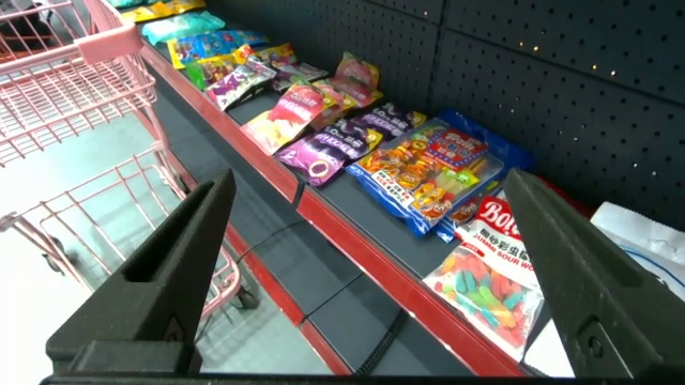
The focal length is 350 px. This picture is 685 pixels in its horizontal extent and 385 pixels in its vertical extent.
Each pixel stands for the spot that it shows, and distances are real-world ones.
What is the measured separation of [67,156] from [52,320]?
0.79 metres

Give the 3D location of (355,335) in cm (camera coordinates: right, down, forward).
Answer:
(2.6, 32.1, 79.4)

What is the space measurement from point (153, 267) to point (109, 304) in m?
0.01

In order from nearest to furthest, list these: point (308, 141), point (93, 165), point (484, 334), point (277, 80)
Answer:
point (484, 334)
point (308, 141)
point (277, 80)
point (93, 165)

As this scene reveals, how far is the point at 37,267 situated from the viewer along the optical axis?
1.09m

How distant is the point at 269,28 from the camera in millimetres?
988

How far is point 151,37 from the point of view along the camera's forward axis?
3.115ft

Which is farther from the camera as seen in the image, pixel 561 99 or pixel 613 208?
pixel 561 99

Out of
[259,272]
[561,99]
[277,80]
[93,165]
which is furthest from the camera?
[93,165]

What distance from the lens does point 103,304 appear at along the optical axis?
2.85 inches

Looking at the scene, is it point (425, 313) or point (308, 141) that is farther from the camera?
point (308, 141)

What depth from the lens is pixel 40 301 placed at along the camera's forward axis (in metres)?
1.01

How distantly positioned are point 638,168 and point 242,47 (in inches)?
32.14

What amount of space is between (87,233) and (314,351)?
0.87m

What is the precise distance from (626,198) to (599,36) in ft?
0.72

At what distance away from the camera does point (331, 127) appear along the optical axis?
2.109ft

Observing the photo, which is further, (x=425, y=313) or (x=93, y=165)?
(x=93, y=165)

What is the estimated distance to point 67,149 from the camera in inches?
59.10

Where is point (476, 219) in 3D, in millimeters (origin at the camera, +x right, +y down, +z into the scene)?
(169, 35, 452)

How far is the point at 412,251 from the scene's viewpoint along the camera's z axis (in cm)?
46.4

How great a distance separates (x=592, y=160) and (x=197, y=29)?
3.254ft

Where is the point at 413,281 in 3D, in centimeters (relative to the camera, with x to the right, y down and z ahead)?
(8.5, 11.0, 43.4)

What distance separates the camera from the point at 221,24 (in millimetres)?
1030
